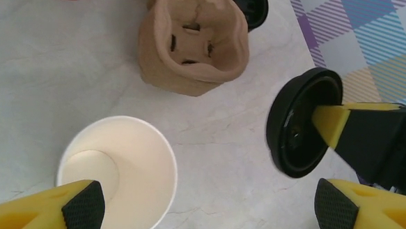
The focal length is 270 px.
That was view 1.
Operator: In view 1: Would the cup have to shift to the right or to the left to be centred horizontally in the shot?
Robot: Right.
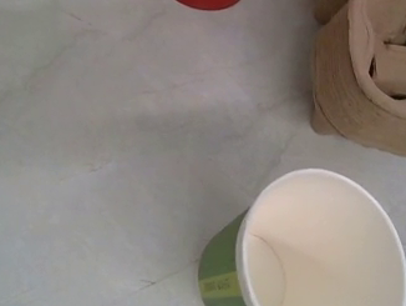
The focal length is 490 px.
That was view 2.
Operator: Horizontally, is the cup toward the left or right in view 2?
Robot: Right.
